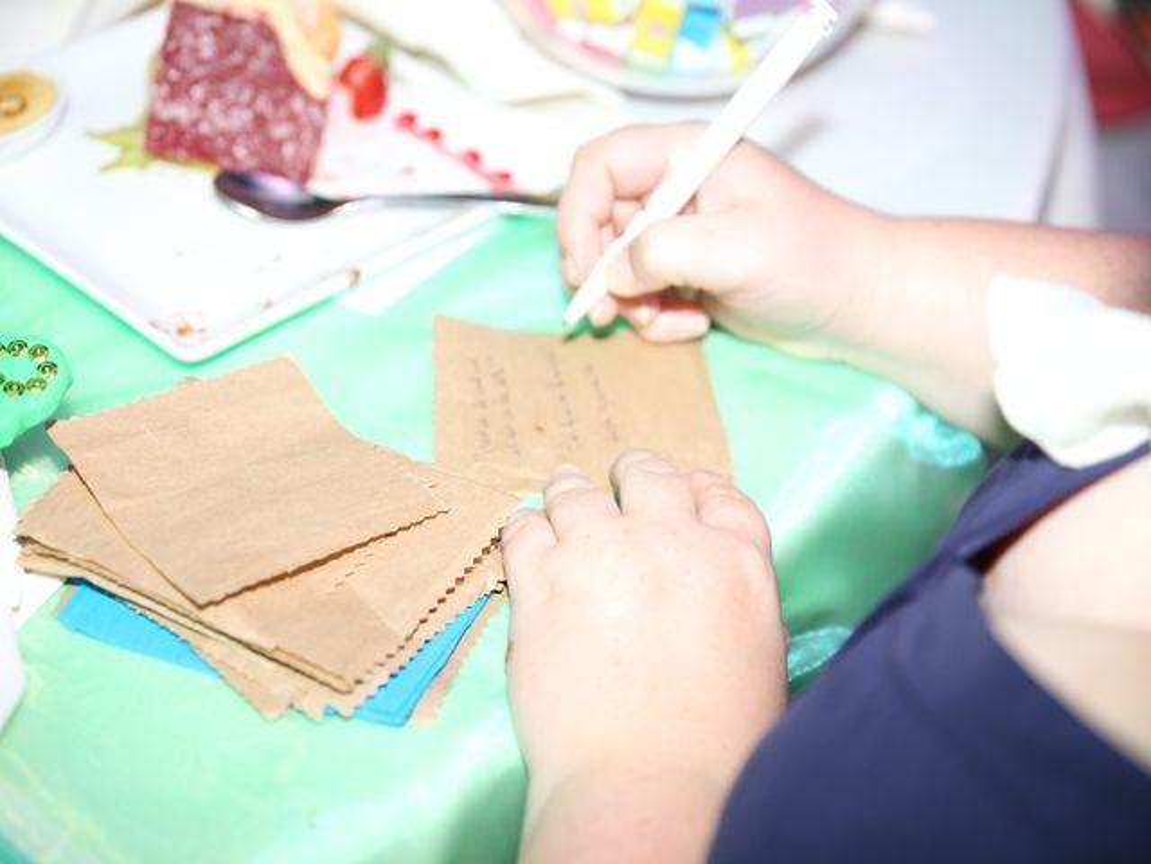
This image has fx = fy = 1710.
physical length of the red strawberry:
1.4 inches
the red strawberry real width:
0.8 inches
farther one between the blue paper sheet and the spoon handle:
the spoon handle
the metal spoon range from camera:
27.8 inches
